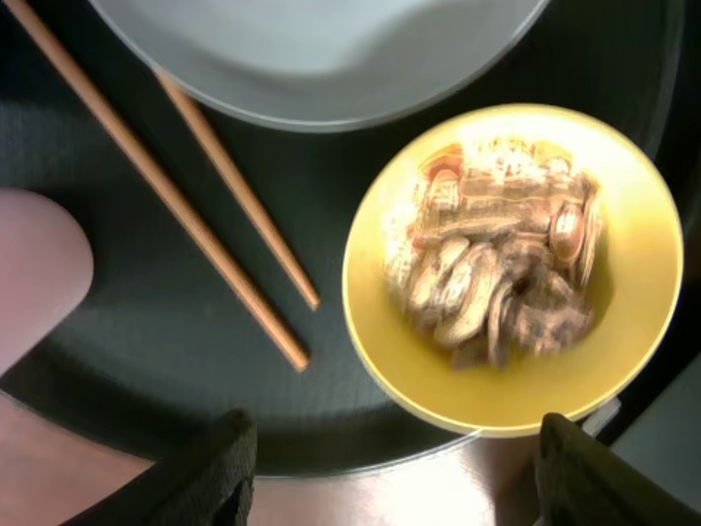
Where would the pink cup land, bottom or top, once the image is given a quarter-turn counterclockwise?

bottom

Would pulling the pink cup to the right bring it closer to the centre of the photo?

yes

